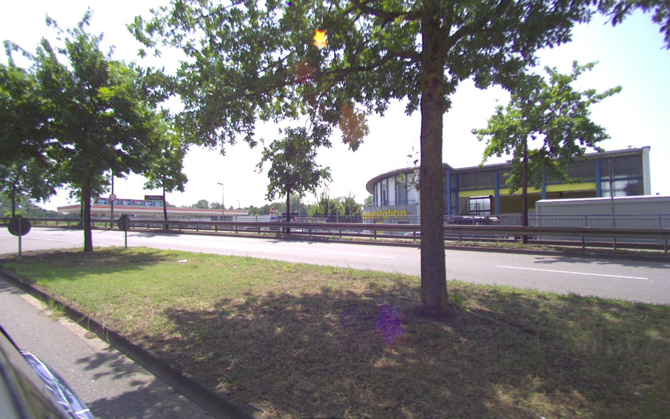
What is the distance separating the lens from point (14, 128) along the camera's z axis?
36.9 ft

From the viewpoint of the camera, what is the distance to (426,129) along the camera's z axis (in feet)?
14.3

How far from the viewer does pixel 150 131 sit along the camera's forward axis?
1323cm

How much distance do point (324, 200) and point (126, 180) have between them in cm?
3295

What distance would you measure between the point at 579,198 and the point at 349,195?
38.0m

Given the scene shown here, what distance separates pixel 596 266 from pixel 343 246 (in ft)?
28.0

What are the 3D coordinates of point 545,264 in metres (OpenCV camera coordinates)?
(5.71, 1.44, 9.23)

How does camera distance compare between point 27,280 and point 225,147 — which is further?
point 27,280

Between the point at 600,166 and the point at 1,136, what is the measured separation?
3061 centimetres

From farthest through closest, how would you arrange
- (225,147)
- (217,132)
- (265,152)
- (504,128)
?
1. (265,152)
2. (504,128)
3. (225,147)
4. (217,132)

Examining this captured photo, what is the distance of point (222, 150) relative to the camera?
553 cm

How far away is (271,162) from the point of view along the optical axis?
21.0 metres

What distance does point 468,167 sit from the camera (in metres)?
27.7

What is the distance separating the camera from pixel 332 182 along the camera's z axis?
20054mm

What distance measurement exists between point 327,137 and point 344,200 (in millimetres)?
44107

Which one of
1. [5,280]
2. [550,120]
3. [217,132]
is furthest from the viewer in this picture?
[550,120]

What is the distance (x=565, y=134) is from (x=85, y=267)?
48.9ft

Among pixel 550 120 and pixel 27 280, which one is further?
pixel 550 120

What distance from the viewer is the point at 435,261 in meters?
10.2

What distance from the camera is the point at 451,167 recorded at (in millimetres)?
27480

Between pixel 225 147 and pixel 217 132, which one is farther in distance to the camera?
pixel 225 147

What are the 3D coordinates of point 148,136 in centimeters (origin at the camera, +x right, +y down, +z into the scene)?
(-637, -247, 1224)

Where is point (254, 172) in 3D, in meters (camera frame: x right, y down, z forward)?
(-4.33, -2.01, 19.99)
